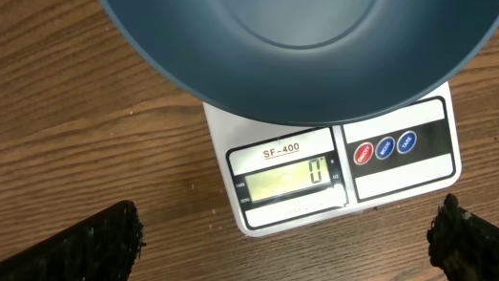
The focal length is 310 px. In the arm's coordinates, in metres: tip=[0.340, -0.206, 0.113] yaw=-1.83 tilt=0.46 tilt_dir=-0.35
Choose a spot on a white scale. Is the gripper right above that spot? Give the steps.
White scale: pixel (307, 175)
Spot straight below the gripper: (284, 164)
Error right in the picture ≈ 0.014 m
Error up in the picture ≈ -0.008 m
Picture right, in the arm's axes = (cos(yaw), sin(yaw)) = (cos(-1.83), sin(-1.83)) = (-0.256, -0.967)
Picture up, in the arm's axes = (-sin(yaw), cos(yaw)) = (0.967, -0.256)
Move = error right · picture right + error up · picture up = 0.014 · (-0.256, -0.967) + (-0.008) · (0.967, -0.256) = (-0.011, -0.011) m
New position = tip + move = (0.340, -0.206) + (-0.011, -0.011) = (0.329, -0.217) m
Distance to move = √((-0.011)² + (-0.011)²) = 0.016 m
Lined up (within 0.02 m)? 0.016 < 0.02, so yes
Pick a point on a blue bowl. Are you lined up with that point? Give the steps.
Blue bowl: pixel (307, 29)
Spot straight below the gripper: (284, 164)
Error right in the picture ≈ 0.013 m
Error up in the picture ≈ 0.081 m
Picture right, in the arm's axes = (cos(yaw), sin(yaw)) = (cos(-1.83), sin(-1.83)) = (-0.256, -0.967)
Picture up, in the arm's axes = (-sin(yaw), cos(yaw)) = (0.967, -0.256)
Move = error right · picture right + error up · picture up = 0.013 · (-0.256, -0.967) + 0.081 · (0.967, -0.256) = (0.075, -0.033) m
New position = tip + move = (0.340, -0.206) + (0.075, -0.033) = (0.415, -0.239) m
Distance to move = √(0.075² + (-0.033)²) = 0.082 m
Lined up (within 0.02 m)? 0.082 ≥ 0.02, so no
